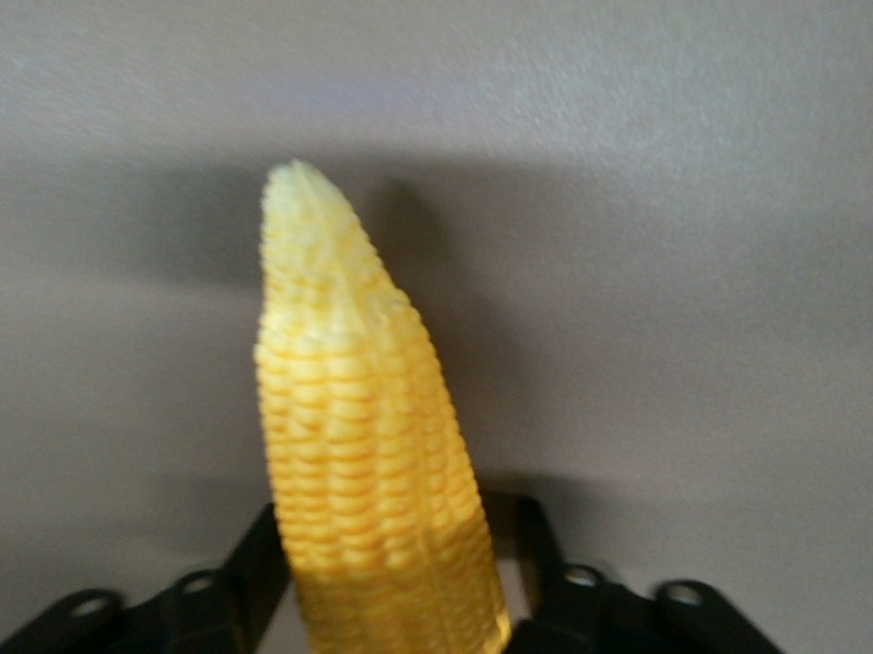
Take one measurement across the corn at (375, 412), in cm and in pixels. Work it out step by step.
Physical size ≈ 4.1 cm
Opposite edges: (265, 440), (448, 394)
Apparent size = √((448 - 265)² + (440 - 394)²) = 189 px
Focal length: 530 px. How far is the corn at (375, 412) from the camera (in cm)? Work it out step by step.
Distance from the camera = focal length · physical size / apparent size = 530 · 4.1 / 189 = 11.5 cm
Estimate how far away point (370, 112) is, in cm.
12.0
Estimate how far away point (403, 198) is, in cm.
12.5
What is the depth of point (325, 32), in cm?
11.5
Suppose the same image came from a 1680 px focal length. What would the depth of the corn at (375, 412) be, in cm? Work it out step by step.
Distance from the camera = focal length · physical size / apparent size = 1680 · 4.1 / 189 = 36.4 cm
